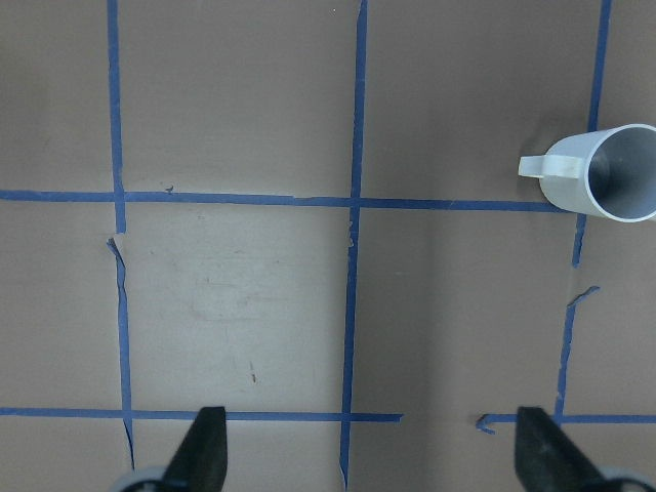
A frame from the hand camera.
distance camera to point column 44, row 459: 21 in
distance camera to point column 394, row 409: 21 in
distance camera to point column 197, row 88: 18 in
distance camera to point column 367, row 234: 20 in
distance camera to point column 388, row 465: 21 in
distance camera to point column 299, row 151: 19 in
